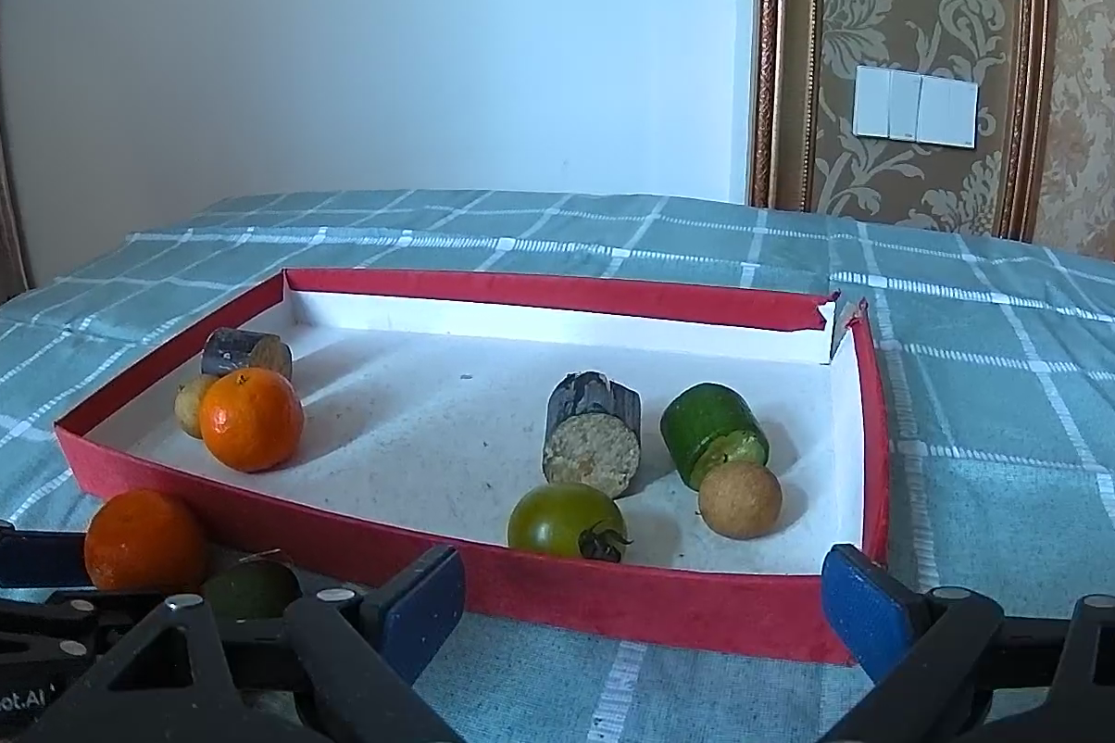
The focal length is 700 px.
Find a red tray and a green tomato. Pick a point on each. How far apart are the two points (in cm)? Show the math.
Red tray: at (651, 608), depth ≈ 17.1 cm
Green tomato: at (565, 520), depth ≈ 18.7 cm
Difference across the image ≈ 3.1 cm
Depth difference = 18.7 - 17.1 = 1.6 cm
Straight-line distance = √(difference across the image² + depth difference²) = √(3.1² + 1.6²) = 3.5 cm
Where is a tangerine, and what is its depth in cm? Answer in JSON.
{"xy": [252, 420], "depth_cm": 23.1}
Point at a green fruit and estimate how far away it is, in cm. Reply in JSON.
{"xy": [252, 590], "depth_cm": 16.2}
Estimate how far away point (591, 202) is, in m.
0.602
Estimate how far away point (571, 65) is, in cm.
80.8
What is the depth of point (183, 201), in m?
0.843
